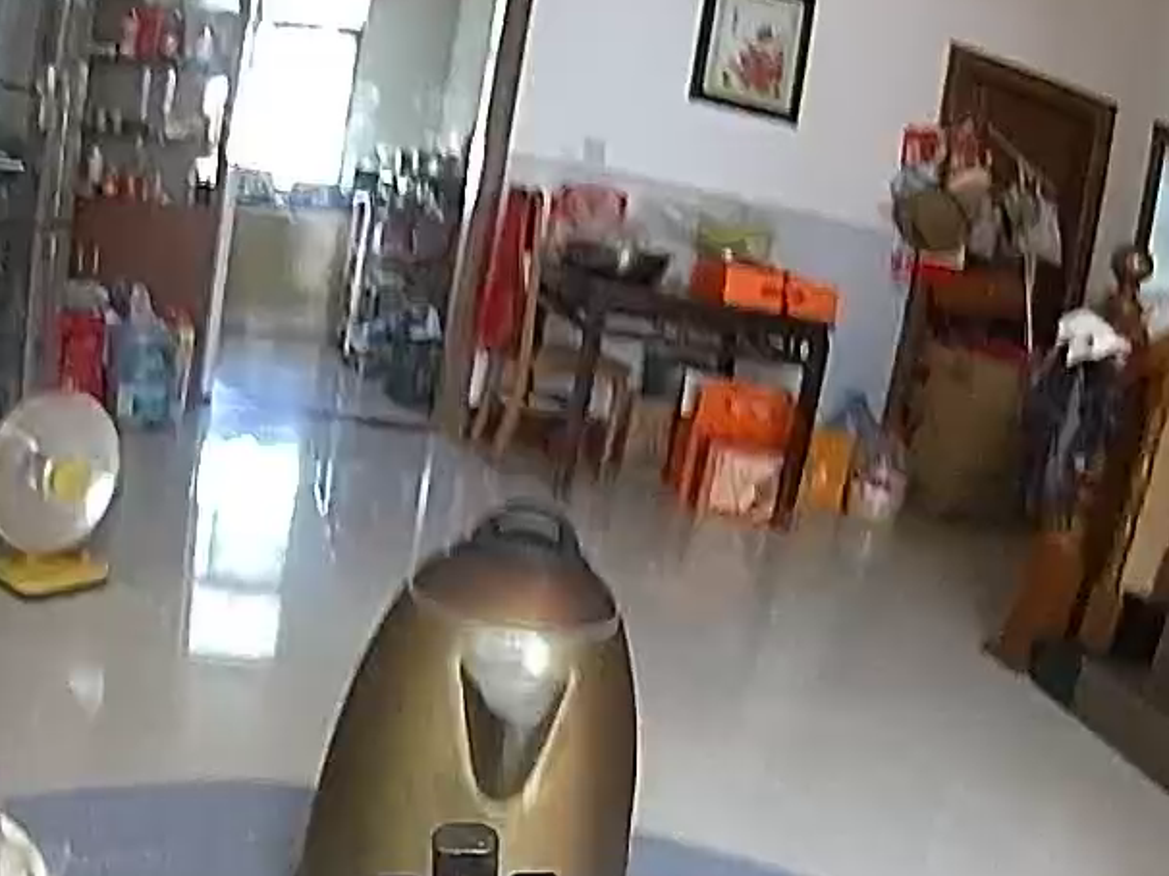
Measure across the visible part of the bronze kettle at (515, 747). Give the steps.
Real span ≈ 13.4 cm
Edge pixels: (331, 737), (635, 755)
Apparent span = √((635 − 331)² + (755 − 737)²) = 305 px
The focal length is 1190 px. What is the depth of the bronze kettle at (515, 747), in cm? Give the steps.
Depth = focal length × real span / apparent span = 1190 × 13.4 / 305 = 52.3 cm
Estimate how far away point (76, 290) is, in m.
3.984
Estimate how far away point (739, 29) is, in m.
4.228
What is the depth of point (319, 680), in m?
2.334
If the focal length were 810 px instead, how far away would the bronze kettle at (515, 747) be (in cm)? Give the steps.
Depth = focal length × real span / apparent span = 810 × 13.4 / 305 = 35.6 cm
